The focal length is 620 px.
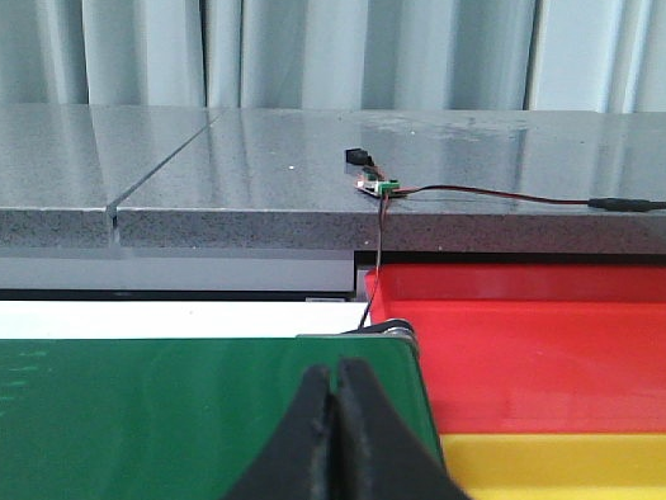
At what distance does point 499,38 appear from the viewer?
3.865 ft

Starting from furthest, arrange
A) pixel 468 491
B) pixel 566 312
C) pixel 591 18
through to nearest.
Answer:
1. pixel 591 18
2. pixel 566 312
3. pixel 468 491

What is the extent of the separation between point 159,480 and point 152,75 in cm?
101.0

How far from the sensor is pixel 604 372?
1.633 feet

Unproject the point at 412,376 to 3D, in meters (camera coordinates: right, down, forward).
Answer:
(0.046, 0.073, 0.363)

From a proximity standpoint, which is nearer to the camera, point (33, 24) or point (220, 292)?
point (220, 292)

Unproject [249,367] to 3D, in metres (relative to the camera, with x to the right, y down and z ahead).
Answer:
(-0.050, 0.070, 0.372)

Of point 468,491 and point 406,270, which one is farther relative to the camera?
point 406,270

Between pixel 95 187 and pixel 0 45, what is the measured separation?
0.722 m

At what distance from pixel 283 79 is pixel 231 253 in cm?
69.1

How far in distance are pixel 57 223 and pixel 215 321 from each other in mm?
167

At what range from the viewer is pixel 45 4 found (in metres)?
1.121

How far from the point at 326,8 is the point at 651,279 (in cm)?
79.4

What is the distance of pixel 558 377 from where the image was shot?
490 millimetres

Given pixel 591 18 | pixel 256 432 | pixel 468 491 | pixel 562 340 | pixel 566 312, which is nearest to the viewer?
pixel 256 432

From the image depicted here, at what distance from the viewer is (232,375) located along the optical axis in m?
0.364

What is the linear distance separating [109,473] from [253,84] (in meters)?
0.967

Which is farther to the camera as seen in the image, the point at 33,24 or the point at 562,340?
the point at 33,24

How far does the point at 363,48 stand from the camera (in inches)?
45.49

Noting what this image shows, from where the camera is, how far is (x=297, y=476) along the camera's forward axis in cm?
7.6

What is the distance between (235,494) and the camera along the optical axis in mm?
73

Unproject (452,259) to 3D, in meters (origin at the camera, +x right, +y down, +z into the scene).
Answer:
(0.116, 0.009, 0.607)

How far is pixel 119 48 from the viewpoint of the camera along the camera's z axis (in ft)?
3.799
